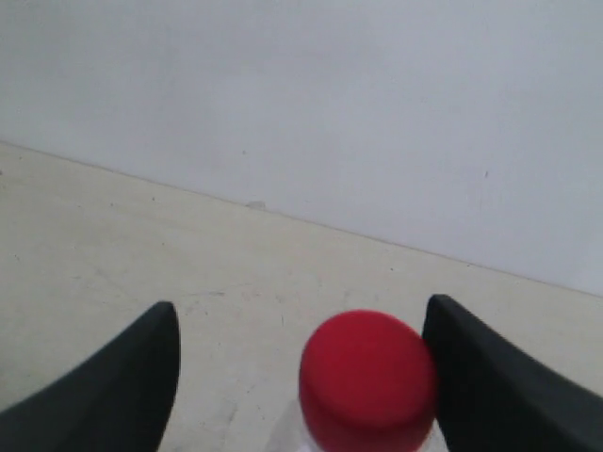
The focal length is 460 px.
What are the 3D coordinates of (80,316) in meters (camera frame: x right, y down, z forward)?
(-0.187, 0.094, 0.399)

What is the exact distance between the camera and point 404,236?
0.471 m

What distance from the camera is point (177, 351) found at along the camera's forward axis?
0.385 ft

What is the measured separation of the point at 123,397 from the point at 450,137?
0.357 meters

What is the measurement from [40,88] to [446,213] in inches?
18.13

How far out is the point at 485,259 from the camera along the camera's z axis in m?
0.452

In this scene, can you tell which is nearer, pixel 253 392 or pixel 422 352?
pixel 422 352

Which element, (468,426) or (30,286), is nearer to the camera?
(468,426)

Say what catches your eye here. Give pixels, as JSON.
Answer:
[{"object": "red cap", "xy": [367, 378]}]

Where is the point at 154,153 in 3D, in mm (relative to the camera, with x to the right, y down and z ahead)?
(-165, -60, 526)

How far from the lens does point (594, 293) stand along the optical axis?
0.432m

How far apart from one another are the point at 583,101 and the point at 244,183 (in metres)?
0.317

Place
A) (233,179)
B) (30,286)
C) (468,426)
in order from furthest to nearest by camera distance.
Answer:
(233,179)
(30,286)
(468,426)

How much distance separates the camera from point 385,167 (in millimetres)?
432

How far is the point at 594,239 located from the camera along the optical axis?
398 mm

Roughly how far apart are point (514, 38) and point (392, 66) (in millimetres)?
89

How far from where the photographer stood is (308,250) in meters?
0.473

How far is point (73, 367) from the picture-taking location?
362 millimetres
